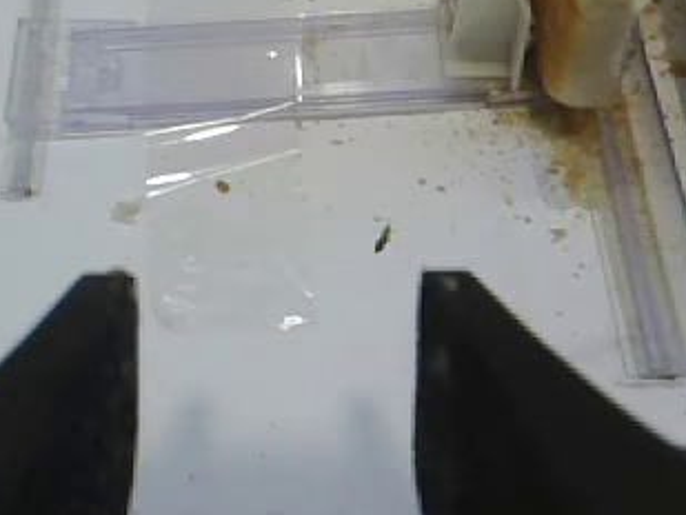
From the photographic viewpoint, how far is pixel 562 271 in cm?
29.9

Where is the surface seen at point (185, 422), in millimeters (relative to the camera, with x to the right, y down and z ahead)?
(-40, 41, 281)

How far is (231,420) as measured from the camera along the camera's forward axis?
281 millimetres

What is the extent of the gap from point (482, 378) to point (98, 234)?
223 millimetres

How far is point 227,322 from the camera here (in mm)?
292

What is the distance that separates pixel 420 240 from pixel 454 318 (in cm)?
19.8

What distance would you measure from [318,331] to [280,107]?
2.78 inches

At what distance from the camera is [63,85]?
0.323 meters

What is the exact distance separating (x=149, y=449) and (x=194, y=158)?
0.083m

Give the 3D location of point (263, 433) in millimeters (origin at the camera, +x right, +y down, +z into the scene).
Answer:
(-20, 43, 279)

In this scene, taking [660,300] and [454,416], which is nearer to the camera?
[454,416]

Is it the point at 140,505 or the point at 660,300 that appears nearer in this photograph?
the point at 140,505

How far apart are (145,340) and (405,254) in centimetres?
7.3

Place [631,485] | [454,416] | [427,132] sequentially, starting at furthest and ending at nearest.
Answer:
[427,132] → [454,416] → [631,485]

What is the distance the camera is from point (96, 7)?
33.5 cm

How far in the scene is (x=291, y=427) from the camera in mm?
280

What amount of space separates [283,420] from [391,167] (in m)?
0.078

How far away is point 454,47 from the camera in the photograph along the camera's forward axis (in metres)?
0.310

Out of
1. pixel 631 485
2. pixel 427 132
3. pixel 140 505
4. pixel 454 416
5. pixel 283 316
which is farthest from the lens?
pixel 427 132

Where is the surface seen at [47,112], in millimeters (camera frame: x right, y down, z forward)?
(-88, -43, 319)

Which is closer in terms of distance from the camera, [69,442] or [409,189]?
[69,442]

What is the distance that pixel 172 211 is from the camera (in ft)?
1.001

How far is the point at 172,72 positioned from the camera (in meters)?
0.325
